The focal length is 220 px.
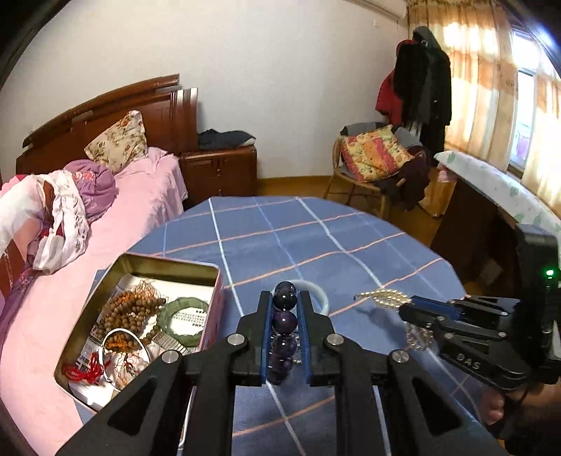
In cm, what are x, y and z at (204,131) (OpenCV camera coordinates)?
(-61.8, -88.1, 148.3)

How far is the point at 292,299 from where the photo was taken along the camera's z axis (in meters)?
0.12

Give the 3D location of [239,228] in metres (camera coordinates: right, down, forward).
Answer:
(-0.073, -0.023, 0.362)

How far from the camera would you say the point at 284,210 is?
419mm

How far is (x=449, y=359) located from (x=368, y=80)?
2340 millimetres

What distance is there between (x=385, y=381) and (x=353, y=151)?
1.38 meters

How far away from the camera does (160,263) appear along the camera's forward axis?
0.24 metres

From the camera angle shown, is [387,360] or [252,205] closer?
[387,360]

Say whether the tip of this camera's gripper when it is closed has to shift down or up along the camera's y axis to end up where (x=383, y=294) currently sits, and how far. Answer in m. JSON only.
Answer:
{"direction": "down", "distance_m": 0.021}

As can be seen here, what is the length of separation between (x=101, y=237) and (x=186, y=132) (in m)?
1.01

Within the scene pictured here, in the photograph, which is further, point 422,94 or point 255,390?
point 422,94

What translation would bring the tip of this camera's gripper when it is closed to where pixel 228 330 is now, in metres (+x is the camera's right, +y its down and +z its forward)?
(-0.060, 0.064, 0.092)

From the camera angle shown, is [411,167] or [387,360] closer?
[387,360]

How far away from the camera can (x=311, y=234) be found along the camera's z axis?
367 millimetres

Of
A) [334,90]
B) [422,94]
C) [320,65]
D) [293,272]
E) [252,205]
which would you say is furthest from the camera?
[334,90]

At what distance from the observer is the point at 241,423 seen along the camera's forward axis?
0.14 meters

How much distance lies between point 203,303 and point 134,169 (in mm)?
1220

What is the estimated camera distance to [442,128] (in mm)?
1216

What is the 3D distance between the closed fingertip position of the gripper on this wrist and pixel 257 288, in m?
0.15

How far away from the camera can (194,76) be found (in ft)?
3.92

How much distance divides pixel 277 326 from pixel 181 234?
28.6 centimetres

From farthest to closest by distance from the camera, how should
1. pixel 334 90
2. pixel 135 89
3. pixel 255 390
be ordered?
pixel 334 90, pixel 135 89, pixel 255 390

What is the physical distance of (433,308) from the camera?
163 millimetres

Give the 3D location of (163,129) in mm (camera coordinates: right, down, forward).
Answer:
(-826, -780, 1182)

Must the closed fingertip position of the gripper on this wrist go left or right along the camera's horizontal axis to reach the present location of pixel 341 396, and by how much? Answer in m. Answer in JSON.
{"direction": "right", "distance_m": 0.018}

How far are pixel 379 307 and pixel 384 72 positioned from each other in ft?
7.89

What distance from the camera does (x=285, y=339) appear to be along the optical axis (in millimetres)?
109
